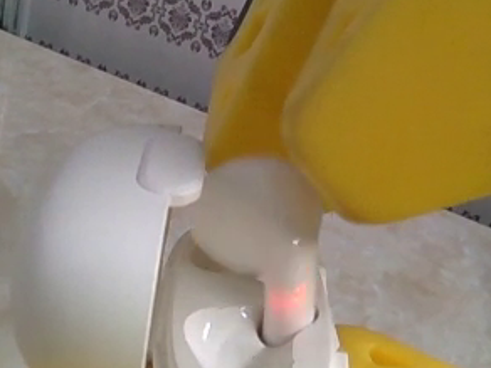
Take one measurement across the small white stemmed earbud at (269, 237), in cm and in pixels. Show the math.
Real span ≈ 1.9 cm
Endpoints: (220, 166), (315, 303)
Span in the image = √((315 - 220)² + (303 - 166)²) = 167 px
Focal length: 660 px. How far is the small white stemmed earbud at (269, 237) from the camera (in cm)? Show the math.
Depth = focal length · real span / span in the image = 660 · 1.9 / 167 = 7.5 cm
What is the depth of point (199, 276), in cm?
7.4
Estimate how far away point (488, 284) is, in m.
0.608
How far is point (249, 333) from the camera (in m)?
0.071
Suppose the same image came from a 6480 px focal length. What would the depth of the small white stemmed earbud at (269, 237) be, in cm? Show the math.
Depth = focal length · real span / span in the image = 6480 · 1.9 / 167 = 73.7 cm
